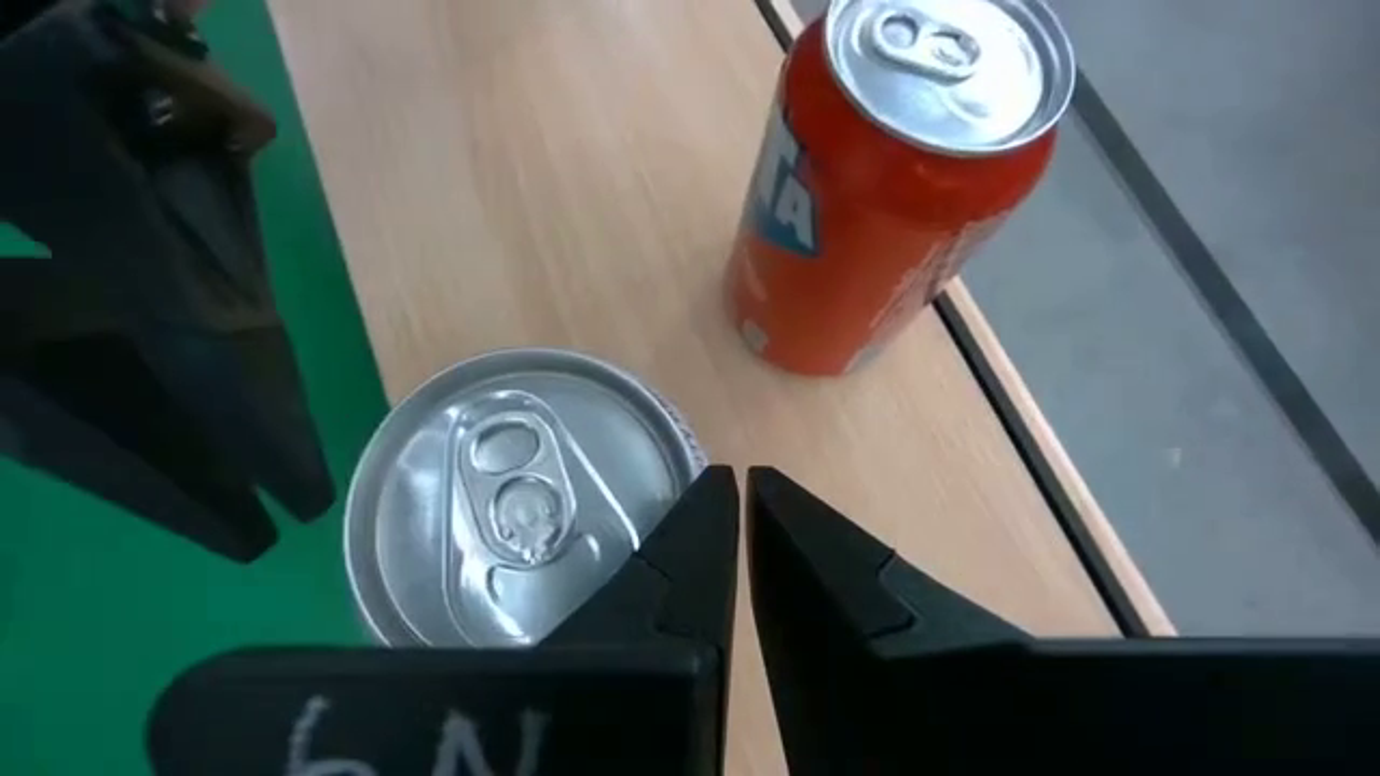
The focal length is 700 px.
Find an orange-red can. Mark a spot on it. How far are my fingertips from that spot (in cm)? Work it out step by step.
Where the fingertips would meet: at (753, 507), depth ≈ 10.9 cm
Orange-red can: at (895, 184), depth ≈ 14.9 cm
Forward = object depth − fingertip depth = 14.9 − 10.9 = 4.0 cm
Right of the fingertips ≈ 3.4 cm
Down from the fingertips ≈ -6.2 cm
Distance = √(forward² + right² + down²) = √(4.0² + 3.4² + (-6.2)²) = 8.1 cm
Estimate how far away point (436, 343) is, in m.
0.246
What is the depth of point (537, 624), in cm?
10.3
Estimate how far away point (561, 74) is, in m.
0.290
